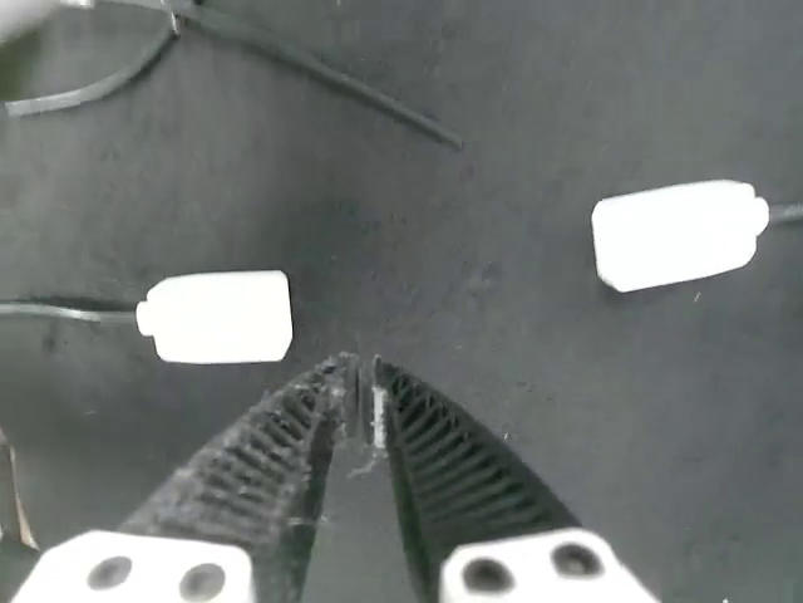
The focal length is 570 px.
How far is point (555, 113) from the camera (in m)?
0.203
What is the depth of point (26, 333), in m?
0.233
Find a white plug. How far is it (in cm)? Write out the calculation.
Pixel: (679, 233)
Endpoints: (594, 249), (768, 216)
Apparent size = sqrt((768 - 594)^2 + (249 - 216)^2) = 177 px
Real size ≈ 6.4 cm
Depth = focal length * real size / apparent size = 570 * 6.4 / 177 = 20.6 cm
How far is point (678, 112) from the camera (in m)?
0.202
